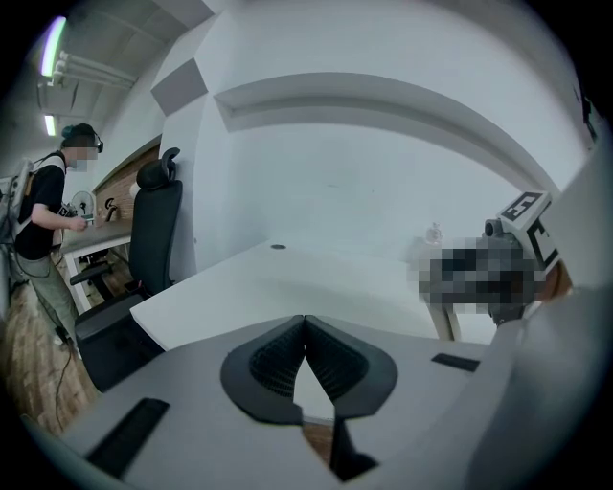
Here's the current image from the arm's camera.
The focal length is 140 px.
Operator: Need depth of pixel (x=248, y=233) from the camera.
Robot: It's about 28.9 in away.
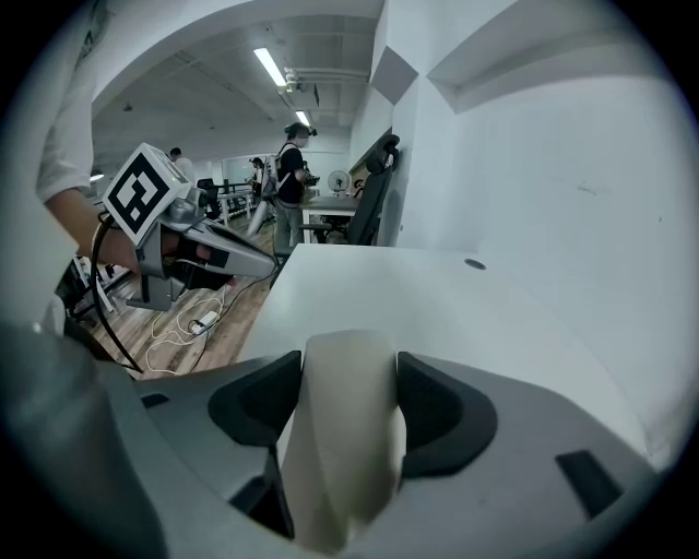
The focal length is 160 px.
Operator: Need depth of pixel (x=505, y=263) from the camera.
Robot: It's about 15.3 in away.
